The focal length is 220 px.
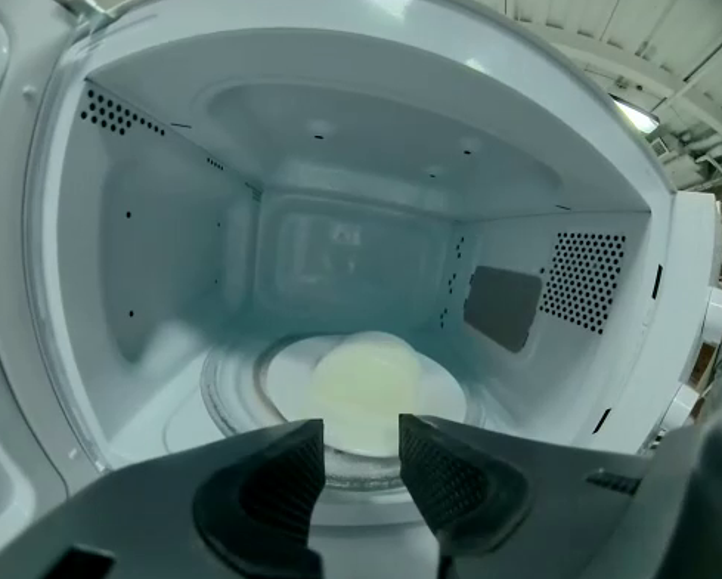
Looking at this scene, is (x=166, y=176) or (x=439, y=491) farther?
(x=166, y=176)

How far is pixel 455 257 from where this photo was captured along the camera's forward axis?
307 millimetres

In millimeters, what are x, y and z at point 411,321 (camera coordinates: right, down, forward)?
(78, 49, 339)

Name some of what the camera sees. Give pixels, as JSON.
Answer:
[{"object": "pale yellow dome", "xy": [366, 384]}, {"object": "glass turntable", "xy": [231, 384]}]

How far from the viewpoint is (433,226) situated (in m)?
0.300

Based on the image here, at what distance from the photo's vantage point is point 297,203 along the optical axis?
0.267m

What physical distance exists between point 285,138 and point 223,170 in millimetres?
79

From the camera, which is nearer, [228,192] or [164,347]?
[164,347]

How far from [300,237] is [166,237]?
167 millimetres

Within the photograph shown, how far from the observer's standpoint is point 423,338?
1.021 ft

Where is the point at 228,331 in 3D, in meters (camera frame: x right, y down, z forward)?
(-0.139, 0.043, 0.211)

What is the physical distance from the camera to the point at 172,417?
97 millimetres

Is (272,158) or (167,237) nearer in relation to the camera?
(167,237)

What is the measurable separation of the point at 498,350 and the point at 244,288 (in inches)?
11.75

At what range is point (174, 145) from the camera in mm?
100

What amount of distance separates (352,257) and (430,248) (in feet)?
0.366

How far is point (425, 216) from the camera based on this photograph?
28.6cm

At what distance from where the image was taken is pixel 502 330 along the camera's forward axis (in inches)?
7.90
